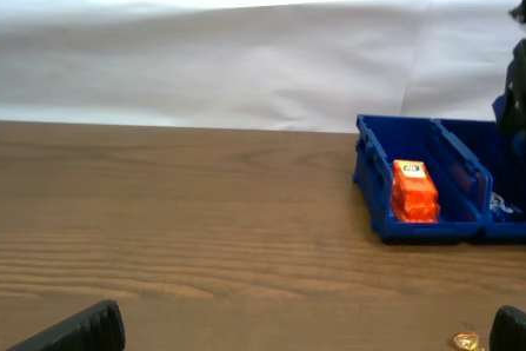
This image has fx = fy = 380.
How far would my fingertips travel in a straight line to get to the tray at column 425, row 229?
A) 9.1 cm B) 16.6 cm C) 30.4 cm D) 5.0 cm

C)

